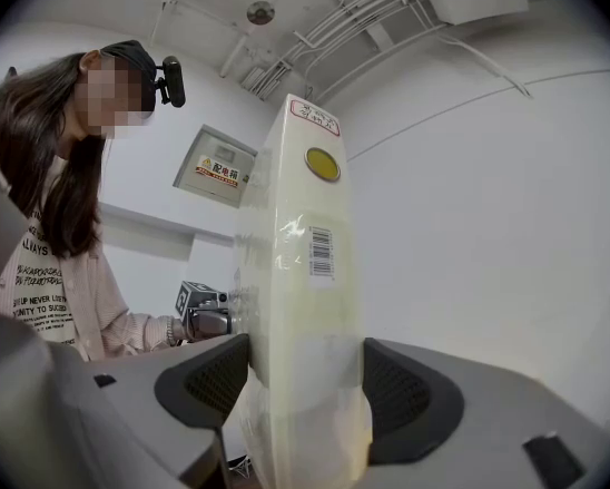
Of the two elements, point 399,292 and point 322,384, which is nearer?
point 322,384

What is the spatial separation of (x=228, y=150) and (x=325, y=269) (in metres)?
1.20

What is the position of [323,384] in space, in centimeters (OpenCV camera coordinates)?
(1.1, 8.1, 7.9)

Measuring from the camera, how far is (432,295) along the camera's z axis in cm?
61.0

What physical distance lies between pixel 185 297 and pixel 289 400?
1.014 ft

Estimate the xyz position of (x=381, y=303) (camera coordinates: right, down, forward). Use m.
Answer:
(0.379, 0.292, 0.765)

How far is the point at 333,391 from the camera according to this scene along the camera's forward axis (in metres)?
0.08

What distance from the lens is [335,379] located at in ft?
0.27

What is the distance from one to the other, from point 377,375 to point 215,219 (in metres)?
0.95

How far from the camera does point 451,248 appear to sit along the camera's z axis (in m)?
0.59

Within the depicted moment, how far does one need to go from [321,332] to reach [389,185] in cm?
98.1

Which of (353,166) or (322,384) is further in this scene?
(353,166)

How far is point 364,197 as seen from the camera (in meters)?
0.96

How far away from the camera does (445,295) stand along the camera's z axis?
0.57m

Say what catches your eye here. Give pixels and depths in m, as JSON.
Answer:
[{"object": "slab", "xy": [304, 296], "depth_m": 0.089}]

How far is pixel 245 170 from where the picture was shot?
40.68 inches

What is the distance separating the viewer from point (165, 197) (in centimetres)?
67.9

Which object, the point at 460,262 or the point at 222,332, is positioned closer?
the point at 222,332
